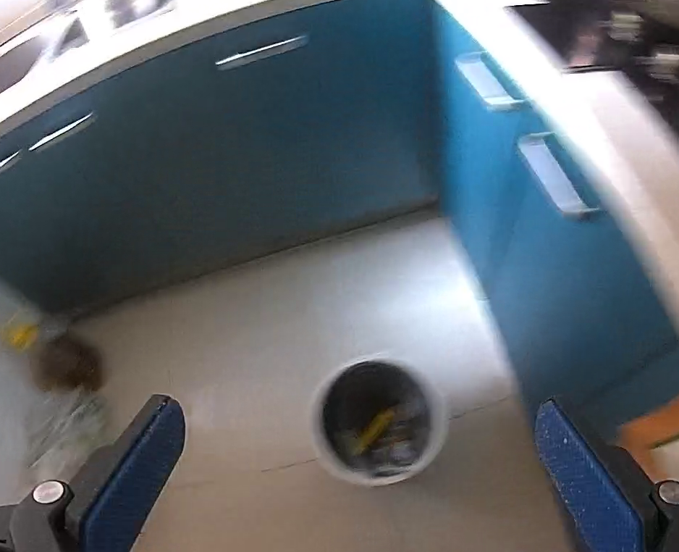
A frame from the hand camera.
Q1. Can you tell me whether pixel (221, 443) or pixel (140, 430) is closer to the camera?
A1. pixel (140, 430)

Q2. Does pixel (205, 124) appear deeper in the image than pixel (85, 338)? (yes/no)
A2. no

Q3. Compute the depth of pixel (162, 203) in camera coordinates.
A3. roughly 37.1 inches

